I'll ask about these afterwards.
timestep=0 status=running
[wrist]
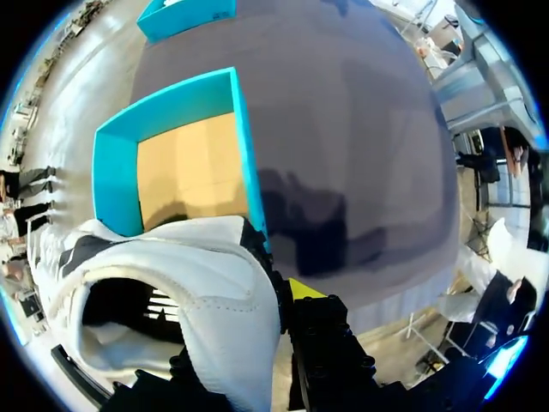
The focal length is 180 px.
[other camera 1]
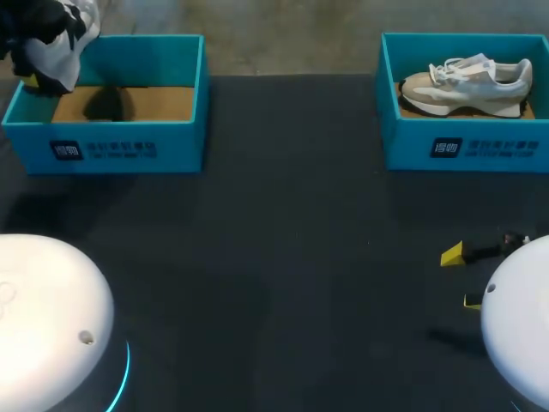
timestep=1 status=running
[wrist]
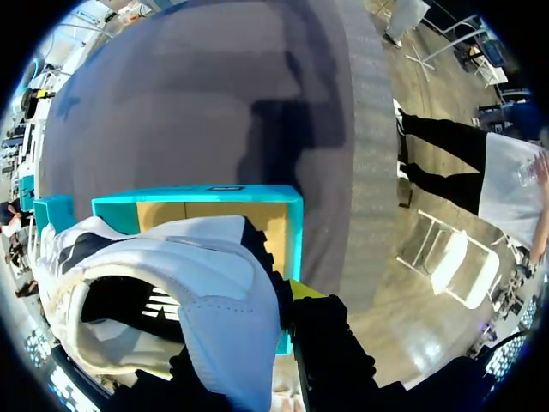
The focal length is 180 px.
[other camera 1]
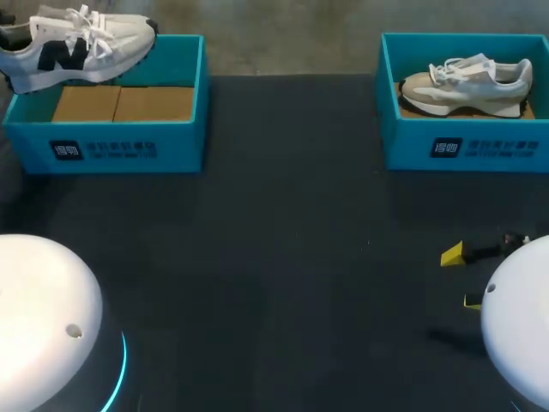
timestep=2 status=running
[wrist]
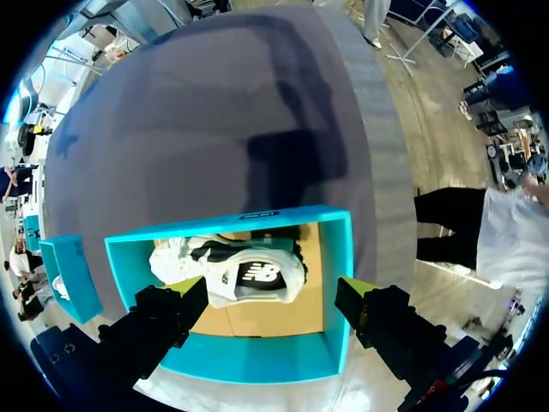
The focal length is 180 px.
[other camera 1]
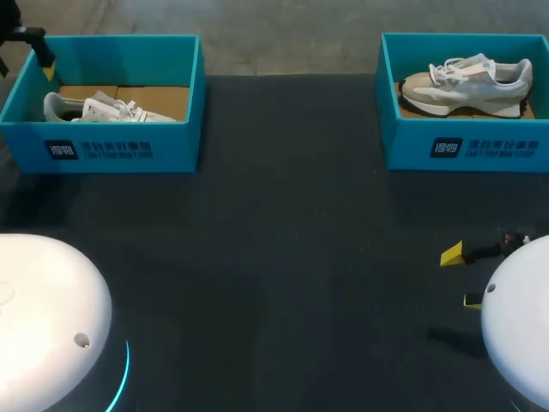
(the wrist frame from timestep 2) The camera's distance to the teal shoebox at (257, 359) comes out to 27.5 cm.
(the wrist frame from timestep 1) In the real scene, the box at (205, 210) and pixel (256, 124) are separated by 19.4 cm, point to point.
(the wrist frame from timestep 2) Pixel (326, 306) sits 30.9 cm from the camera.
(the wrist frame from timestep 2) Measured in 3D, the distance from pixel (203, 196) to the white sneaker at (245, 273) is 16.3 cm.
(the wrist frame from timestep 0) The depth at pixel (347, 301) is 37.1 cm.
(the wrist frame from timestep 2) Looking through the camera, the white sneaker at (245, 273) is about 28.6 cm away.
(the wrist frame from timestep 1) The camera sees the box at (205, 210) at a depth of 34.6 cm.
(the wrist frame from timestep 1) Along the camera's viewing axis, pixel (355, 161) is 32.8 cm out.
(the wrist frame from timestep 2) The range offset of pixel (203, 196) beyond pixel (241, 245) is 5.2 cm.
